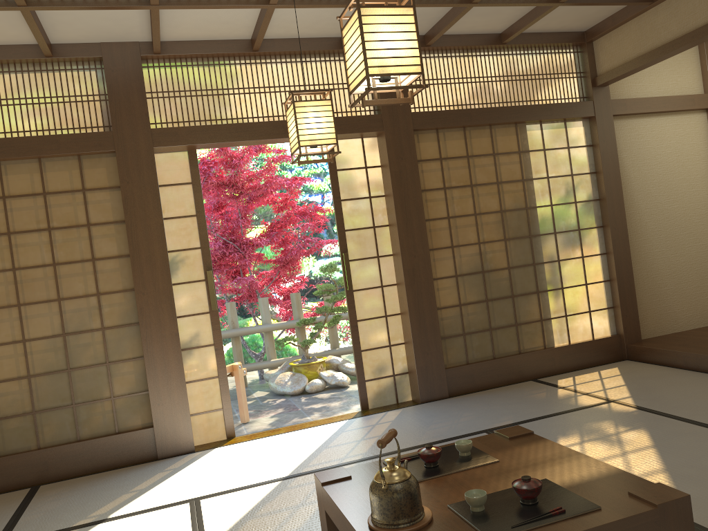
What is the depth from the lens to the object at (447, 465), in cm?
256.6
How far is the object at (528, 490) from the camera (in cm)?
205.6
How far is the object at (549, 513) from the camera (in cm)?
193.1
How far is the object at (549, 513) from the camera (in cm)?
191.8
